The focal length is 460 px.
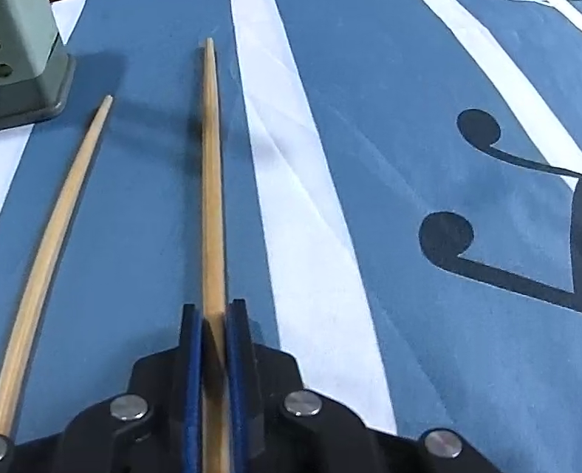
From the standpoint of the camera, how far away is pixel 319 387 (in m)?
0.12

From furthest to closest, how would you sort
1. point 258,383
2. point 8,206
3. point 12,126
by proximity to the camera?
point 12,126
point 8,206
point 258,383

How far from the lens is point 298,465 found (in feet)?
0.24

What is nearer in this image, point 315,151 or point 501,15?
point 315,151

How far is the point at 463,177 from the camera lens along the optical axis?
0.17 meters

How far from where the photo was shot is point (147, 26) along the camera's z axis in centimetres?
24.0

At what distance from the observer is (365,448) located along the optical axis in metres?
0.07

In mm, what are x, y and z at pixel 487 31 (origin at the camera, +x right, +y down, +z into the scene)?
(131, -126, 250)

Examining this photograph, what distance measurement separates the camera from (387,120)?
189 millimetres

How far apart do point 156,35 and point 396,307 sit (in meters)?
0.20

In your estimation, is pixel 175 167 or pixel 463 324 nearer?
pixel 463 324

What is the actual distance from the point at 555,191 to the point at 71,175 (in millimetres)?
199

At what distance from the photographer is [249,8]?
0.25m

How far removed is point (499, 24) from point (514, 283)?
202 millimetres

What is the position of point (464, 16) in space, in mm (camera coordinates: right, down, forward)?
(120, -140, 259)

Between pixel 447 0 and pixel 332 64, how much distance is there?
0.13 metres

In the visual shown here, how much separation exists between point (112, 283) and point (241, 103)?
3.96 inches

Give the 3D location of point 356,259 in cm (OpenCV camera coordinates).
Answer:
(2.1, 0.7, 14.7)

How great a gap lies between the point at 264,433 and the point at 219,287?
0.207ft

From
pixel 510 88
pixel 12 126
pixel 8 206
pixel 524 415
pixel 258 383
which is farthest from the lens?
pixel 510 88

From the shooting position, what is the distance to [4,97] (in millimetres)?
175

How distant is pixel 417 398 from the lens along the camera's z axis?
0.12 meters

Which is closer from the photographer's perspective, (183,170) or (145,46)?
(183,170)
